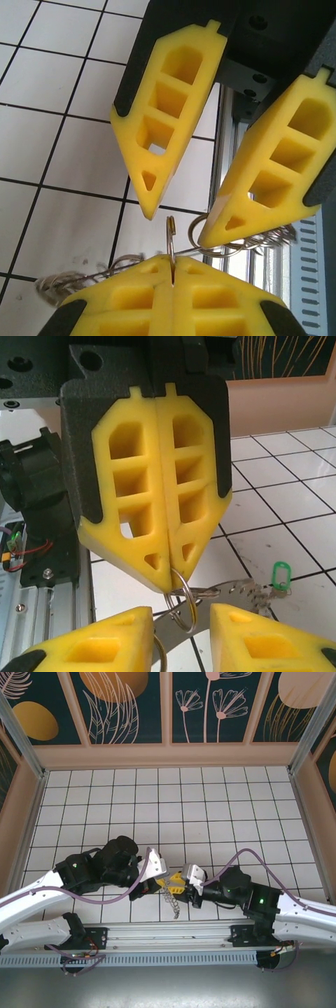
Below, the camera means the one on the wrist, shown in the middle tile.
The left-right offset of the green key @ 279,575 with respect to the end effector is 134 millimetres right.
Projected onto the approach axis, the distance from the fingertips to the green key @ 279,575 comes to 232 millimetres.
